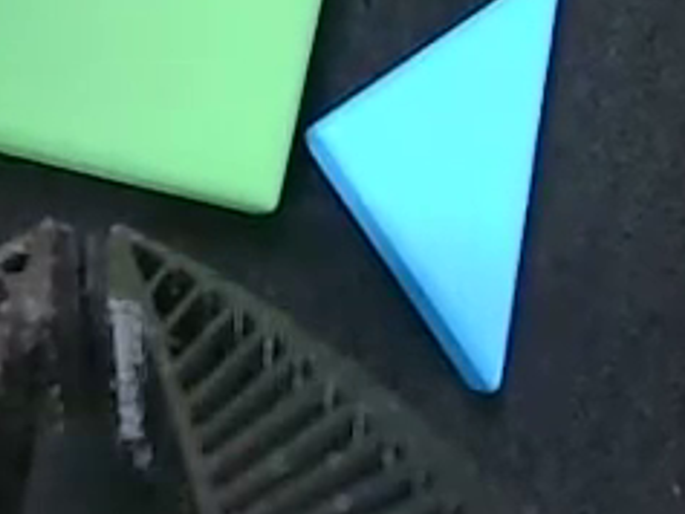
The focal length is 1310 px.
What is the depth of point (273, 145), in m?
0.144
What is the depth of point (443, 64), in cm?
15.0
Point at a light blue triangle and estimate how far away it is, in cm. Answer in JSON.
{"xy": [449, 171], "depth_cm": 14.8}
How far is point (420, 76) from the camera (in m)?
0.150
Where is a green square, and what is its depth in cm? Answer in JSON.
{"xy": [145, 12], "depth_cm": 14.4}
